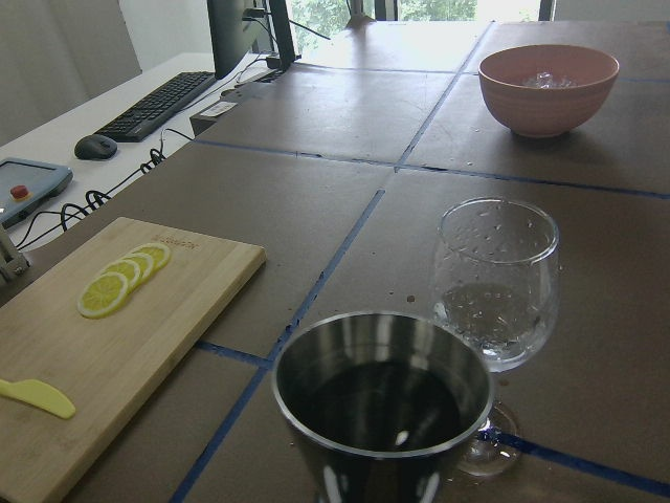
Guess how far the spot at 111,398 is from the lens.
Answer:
Maybe 17.0 in.
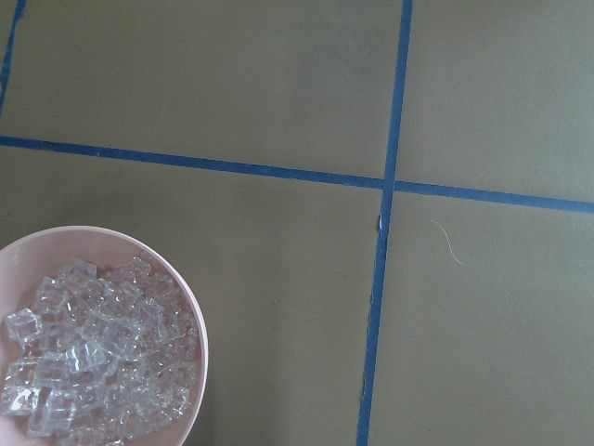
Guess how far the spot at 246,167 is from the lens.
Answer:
Maybe 16.7 in.
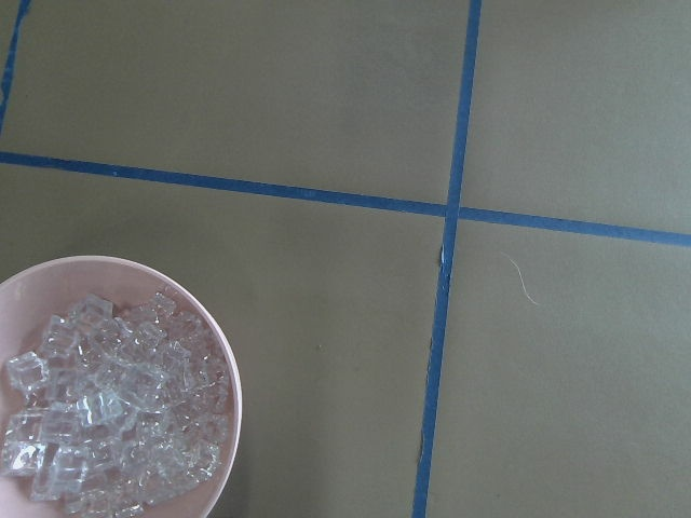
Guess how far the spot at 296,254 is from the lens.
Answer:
Maybe 16.5 in.
